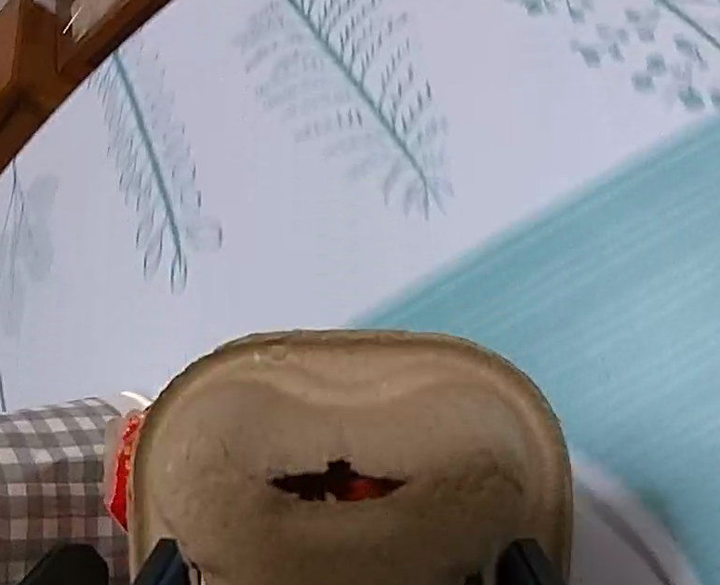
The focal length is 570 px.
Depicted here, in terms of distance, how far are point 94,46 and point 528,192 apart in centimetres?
104.8

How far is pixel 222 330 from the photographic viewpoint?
0.180 metres

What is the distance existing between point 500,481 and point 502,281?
7.2 centimetres

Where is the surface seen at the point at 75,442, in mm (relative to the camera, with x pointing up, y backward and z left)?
(-38, -136, 77)

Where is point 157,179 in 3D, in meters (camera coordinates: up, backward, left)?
(0.048, -0.217, 0.080)

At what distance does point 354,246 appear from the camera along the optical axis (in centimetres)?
16.8

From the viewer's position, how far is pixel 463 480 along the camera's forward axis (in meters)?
0.082

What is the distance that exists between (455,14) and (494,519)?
16.4 centimetres

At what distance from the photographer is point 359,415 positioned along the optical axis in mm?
90

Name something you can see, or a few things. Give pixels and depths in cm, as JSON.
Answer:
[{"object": "brown pulp carton", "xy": [354, 551], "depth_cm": 7.4}, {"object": "cup", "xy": [38, 495], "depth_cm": 12.0}]

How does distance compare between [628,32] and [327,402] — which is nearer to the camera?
[327,402]

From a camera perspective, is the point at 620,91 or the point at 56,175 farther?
the point at 56,175

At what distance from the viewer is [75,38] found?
36.74 inches

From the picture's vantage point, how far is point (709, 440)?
112mm

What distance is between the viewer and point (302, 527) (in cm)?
7.7

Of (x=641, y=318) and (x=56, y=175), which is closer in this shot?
(x=641, y=318)

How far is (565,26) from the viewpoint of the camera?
15.9 cm

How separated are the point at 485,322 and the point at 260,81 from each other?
129 mm
